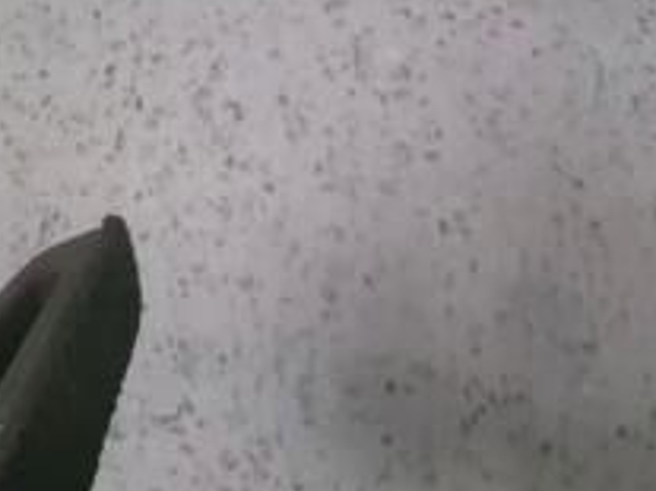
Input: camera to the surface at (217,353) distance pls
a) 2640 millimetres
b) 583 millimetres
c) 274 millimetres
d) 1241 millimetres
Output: c
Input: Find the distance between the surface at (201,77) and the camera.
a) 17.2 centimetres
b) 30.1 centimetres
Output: b
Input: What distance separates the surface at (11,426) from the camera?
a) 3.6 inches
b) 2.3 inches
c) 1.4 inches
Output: a
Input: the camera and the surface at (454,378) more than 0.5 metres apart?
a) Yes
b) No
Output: b
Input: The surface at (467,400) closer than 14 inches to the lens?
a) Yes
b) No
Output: a
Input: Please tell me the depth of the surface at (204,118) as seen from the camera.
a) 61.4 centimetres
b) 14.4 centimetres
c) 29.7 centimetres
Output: c
